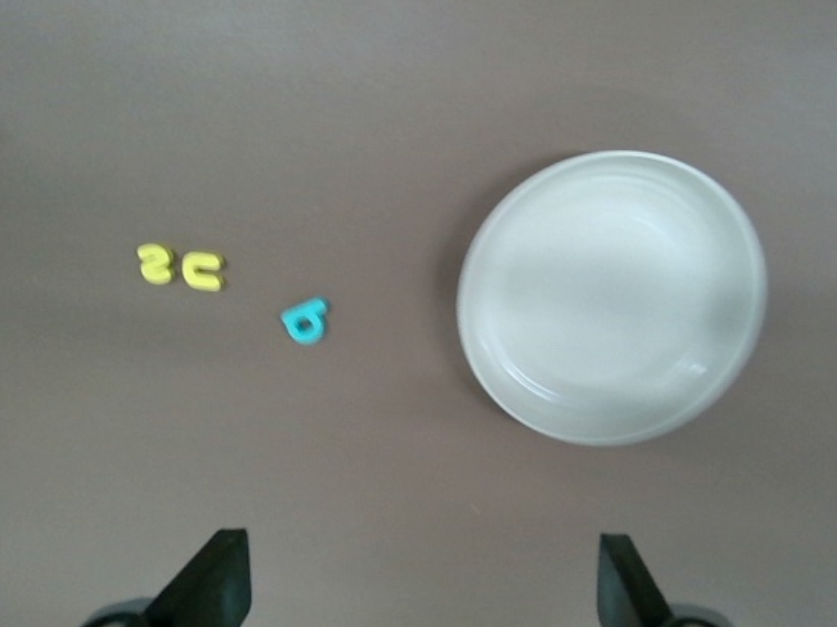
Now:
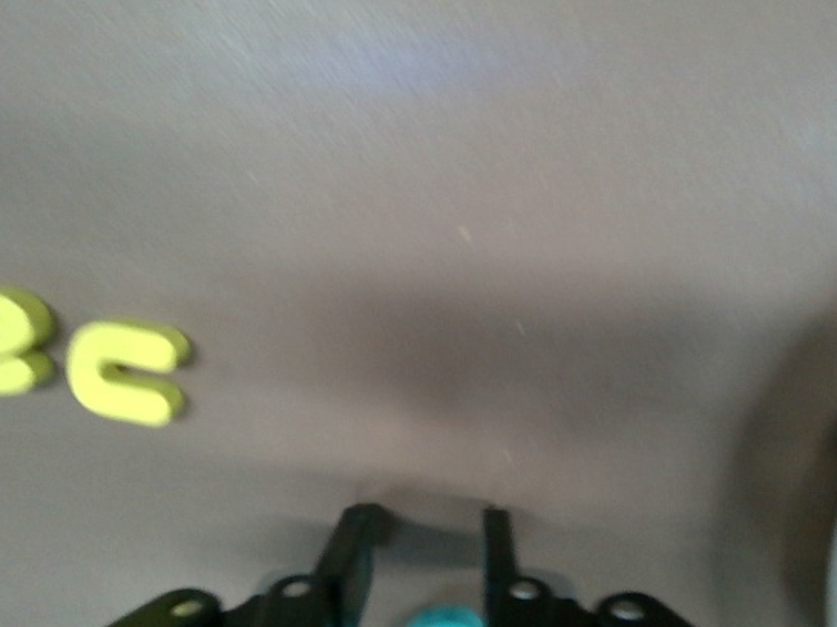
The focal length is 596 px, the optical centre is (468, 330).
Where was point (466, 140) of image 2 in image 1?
[311, 175]
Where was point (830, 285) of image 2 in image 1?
[456, 214]
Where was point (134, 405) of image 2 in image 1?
[206, 282]
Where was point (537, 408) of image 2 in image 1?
[355, 272]
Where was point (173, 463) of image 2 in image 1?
[223, 306]
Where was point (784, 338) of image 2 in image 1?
[443, 236]
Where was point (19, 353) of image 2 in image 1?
[164, 267]
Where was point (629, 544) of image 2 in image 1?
[401, 324]
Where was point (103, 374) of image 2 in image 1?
[194, 272]
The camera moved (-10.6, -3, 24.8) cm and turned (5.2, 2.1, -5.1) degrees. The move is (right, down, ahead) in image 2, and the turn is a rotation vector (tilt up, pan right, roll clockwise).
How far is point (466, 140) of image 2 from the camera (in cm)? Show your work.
In image 1: (311, 175)
Lens distortion: small
Corrected for the turn = (311, 175) rotated by (-5.2, -2.1, 5.1) degrees = (303, 216)
Disparity in x = 303 - 466 = -163 px
Pixels from centre = 303 - 468 = -165 px
Depth = (focal length * move right - pixels from centre * move ahead) / disparity = (596 * (-10.6) - (-165) * 24.8) / (-163) = (-6317.6 - (-4092)) / (-163) = -2225.6 / (-163) = 13.7 cm
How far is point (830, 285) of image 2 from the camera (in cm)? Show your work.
In image 1: (456, 214)
Lens distortion: small
Corrected for the turn = (456, 214) rotated by (-5.2, -2.1, 5.1) degrees = (442, 268)
Disparity in x = 442 - 830 = -388 px
Pixels from centre = 442 - 468 = -26 px
Depth = (focal length * move right - pixels from centre * move ahead) / disparity = (596 * (-10.6) - (-26) * 24.8) / (-388) = (-6317.6 - (-644.8)) / (-388) = -5672.8 / (-388) = 14.6 cm
